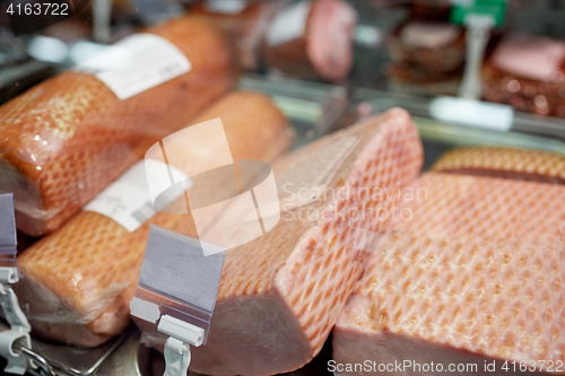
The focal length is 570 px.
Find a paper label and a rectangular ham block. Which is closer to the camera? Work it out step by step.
Paper label: at (137, 64), depth ≈ 52.5 cm
Rectangular ham block: at (306, 248), depth ≈ 37.6 cm
Depths: 37.6 < 52.5
Closer: rectangular ham block
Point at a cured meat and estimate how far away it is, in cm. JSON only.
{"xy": [112, 254], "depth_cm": 44.4}
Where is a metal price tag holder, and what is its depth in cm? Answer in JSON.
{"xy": [177, 293], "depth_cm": 37.1}
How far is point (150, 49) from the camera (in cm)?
55.1
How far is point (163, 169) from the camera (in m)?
0.419
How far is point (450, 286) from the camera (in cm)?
39.7
